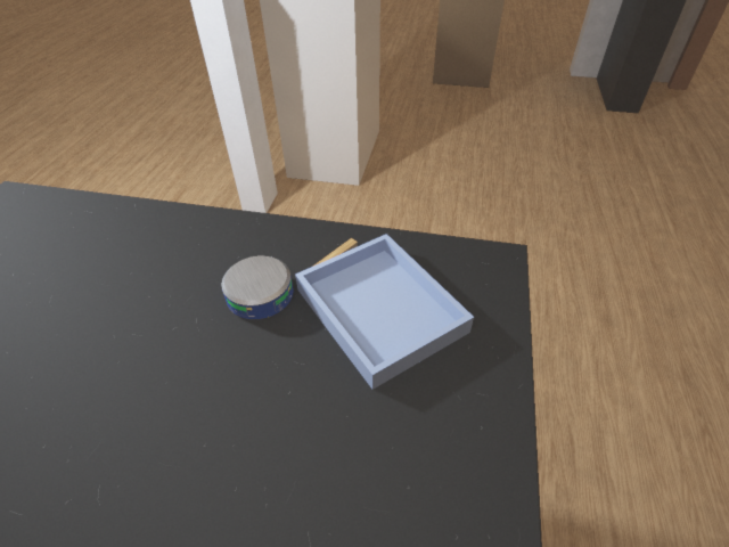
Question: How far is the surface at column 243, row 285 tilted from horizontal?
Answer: 0°

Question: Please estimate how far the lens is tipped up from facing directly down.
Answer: 45°

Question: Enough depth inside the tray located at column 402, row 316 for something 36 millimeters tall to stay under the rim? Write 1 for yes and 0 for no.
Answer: 0

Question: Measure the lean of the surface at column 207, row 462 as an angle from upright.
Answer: 90°

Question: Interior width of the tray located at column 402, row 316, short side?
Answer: 126 millimeters

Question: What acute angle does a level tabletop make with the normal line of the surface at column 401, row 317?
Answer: 90°

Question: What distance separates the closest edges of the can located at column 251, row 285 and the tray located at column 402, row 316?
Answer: 6 millimeters

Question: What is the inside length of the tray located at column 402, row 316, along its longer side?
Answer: 162 millimeters

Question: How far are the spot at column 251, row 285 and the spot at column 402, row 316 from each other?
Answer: 188 millimeters

